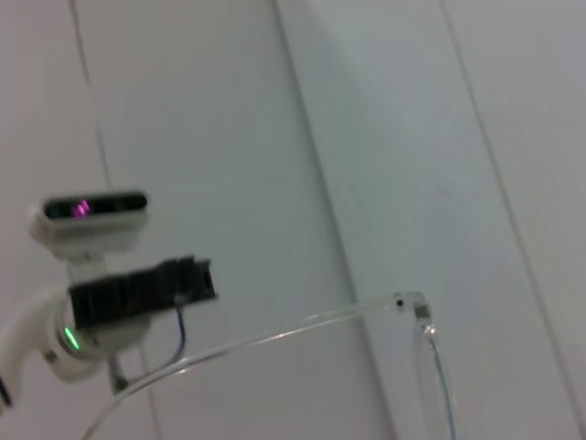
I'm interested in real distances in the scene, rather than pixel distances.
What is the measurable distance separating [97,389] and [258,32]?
676mm

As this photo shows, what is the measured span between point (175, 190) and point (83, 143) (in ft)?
0.52

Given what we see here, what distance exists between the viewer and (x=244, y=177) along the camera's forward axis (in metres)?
1.01

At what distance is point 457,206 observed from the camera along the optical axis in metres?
0.70

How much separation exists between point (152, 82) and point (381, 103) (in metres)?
0.40

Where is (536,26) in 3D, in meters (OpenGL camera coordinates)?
(0.230, 0.183, -0.551)

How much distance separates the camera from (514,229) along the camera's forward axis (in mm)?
625

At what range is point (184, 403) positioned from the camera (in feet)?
2.99

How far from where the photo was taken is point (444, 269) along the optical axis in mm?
750

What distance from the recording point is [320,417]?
3.221 feet

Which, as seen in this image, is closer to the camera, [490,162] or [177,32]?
[490,162]

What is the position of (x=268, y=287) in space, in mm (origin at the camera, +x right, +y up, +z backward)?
(-43, -116, -991)

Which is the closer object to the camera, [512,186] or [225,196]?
[512,186]

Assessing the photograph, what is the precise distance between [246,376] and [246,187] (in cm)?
31.8

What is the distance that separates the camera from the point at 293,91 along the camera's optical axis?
1.09 meters

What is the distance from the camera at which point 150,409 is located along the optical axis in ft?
2.93

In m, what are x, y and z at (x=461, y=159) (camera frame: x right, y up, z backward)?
(0.197, 0.071, -0.679)

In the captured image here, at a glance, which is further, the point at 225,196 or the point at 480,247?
the point at 225,196

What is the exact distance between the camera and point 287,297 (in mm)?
1000

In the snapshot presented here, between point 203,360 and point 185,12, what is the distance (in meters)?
0.60

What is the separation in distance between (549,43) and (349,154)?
435mm
